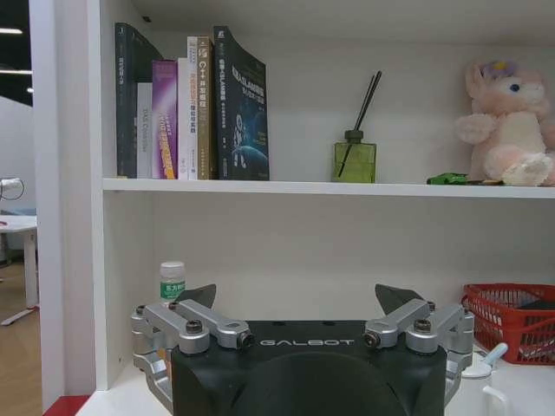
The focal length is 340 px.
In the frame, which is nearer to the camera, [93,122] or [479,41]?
[93,122]

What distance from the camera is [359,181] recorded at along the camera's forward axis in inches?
26.60

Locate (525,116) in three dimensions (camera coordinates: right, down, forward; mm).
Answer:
(491, -191, 672)

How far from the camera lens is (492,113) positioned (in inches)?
27.45

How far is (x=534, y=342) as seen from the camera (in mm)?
647

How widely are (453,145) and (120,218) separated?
0.718 metres

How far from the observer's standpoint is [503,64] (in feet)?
2.313

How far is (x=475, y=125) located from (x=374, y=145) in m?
0.196

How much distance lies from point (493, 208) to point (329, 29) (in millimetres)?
550

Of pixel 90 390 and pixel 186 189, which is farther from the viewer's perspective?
pixel 90 390

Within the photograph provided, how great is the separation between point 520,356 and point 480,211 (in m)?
0.312

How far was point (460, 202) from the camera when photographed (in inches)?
29.37

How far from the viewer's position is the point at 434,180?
0.621 metres

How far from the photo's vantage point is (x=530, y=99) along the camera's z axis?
66.9 centimetres

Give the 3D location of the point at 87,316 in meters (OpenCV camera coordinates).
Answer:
(-0.440, 0.239, 0.782)

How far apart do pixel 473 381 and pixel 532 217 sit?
21.23 inches

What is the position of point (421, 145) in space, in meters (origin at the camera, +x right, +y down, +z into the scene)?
(0.324, -0.154, 0.775)

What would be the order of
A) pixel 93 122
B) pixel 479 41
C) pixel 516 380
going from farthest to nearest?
pixel 479 41 → pixel 516 380 → pixel 93 122

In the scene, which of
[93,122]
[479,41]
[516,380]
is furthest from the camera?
[479,41]

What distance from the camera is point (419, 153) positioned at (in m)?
0.777

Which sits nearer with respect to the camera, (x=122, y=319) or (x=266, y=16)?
(x=122, y=319)

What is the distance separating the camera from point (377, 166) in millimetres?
776

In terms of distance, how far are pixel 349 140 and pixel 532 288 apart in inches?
22.01
